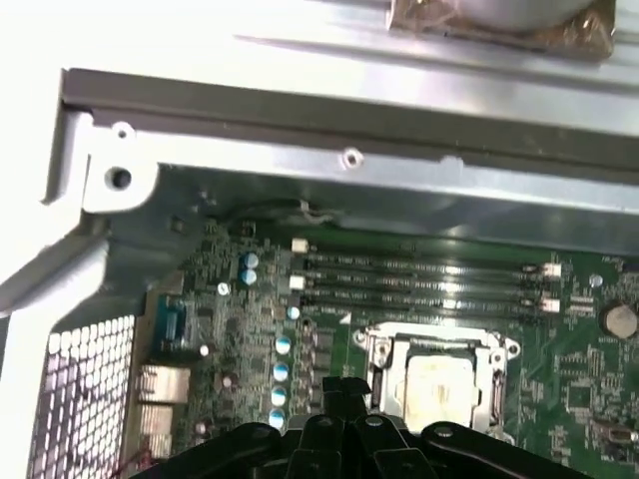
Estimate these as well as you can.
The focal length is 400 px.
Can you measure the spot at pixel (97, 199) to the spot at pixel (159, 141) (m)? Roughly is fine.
0.02 m.
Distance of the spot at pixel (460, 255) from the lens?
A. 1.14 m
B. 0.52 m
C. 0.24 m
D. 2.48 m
C
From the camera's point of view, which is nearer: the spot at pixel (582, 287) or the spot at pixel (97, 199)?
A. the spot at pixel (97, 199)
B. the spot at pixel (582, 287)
A
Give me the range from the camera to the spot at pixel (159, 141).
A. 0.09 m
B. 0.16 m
A
